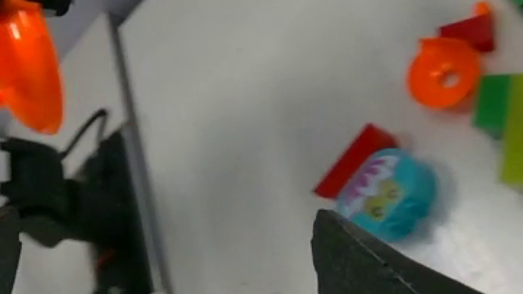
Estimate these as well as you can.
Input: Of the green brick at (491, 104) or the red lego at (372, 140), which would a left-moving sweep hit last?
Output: the red lego
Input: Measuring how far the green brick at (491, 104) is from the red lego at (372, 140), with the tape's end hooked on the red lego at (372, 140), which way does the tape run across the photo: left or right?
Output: right
